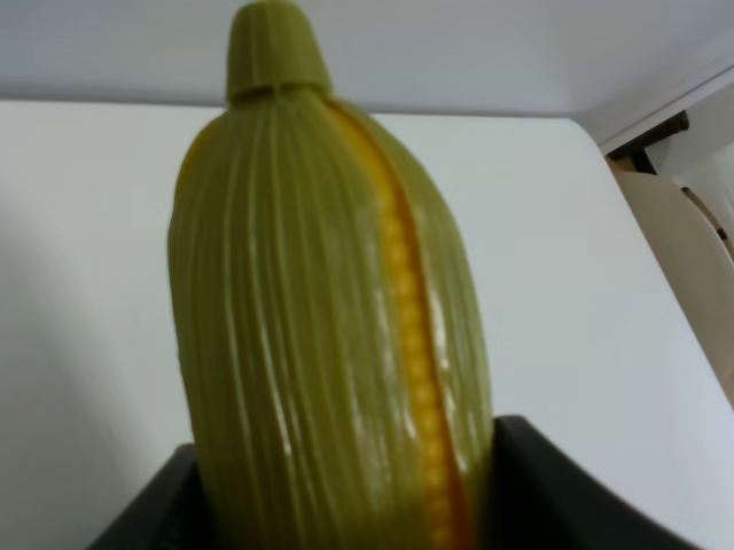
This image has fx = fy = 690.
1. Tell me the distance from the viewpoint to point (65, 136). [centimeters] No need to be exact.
approx. 26 centimeters
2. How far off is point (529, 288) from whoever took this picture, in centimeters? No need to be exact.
approx. 38 centimeters
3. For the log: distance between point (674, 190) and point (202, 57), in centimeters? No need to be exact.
approx. 132 centimeters
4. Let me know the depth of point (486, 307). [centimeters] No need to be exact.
approx. 35 centimeters
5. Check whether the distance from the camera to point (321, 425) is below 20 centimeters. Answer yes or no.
yes
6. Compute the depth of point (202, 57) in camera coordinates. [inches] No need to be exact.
approx. 11 inches
